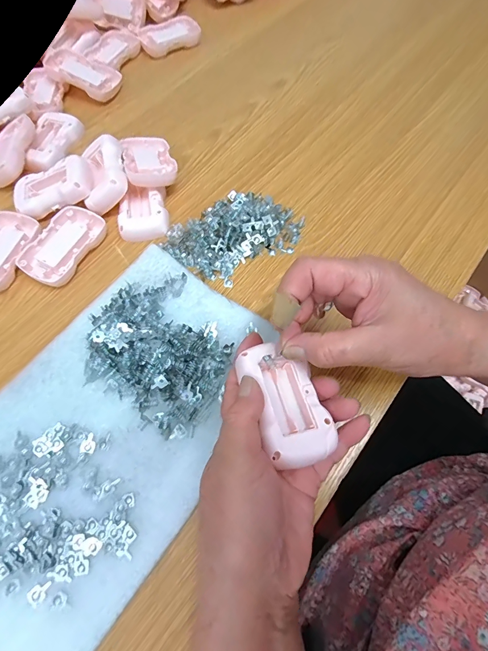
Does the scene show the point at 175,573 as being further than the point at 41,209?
No

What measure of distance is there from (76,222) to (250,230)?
18.2cm

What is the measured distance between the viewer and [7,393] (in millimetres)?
289

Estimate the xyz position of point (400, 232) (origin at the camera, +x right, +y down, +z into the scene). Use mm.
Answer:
(172, -102, 373)

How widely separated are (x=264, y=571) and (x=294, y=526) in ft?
0.139

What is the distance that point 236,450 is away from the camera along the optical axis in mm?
191

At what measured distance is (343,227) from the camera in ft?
1.229

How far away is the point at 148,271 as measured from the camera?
0.334 metres

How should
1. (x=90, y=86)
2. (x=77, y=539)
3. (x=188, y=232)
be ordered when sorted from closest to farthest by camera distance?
(x=77, y=539) < (x=188, y=232) < (x=90, y=86)

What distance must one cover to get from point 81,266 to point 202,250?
0.126 metres

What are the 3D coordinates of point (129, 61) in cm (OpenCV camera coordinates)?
(-16.6, -38.4, 49.3)

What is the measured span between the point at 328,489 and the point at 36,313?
308 millimetres

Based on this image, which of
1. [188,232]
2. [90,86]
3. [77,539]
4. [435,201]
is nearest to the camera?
[77,539]

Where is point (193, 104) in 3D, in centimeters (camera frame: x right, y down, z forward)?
(-6.8, -29.8, 45.9)

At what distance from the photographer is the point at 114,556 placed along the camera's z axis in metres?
0.240

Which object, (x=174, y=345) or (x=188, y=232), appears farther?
(x=188, y=232)

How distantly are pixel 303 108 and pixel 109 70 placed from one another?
0.889 feet

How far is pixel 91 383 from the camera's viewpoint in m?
0.290

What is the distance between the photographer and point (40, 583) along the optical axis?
233mm

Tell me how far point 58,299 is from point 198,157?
238 mm

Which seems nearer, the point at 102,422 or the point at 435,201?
the point at 102,422

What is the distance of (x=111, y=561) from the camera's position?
24.0cm

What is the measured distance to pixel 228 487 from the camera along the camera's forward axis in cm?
18.0
